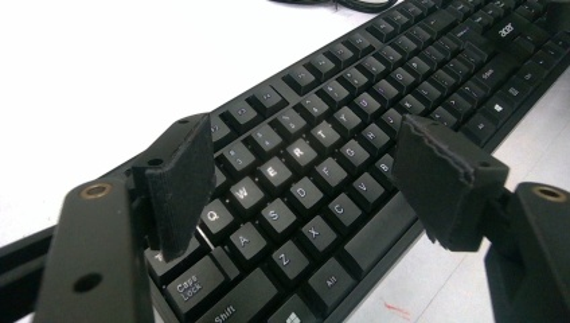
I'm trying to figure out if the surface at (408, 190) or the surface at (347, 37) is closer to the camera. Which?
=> surface at (408, 190)
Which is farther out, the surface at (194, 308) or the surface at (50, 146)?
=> surface at (50, 146)
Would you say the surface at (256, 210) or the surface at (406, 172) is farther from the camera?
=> surface at (256, 210)
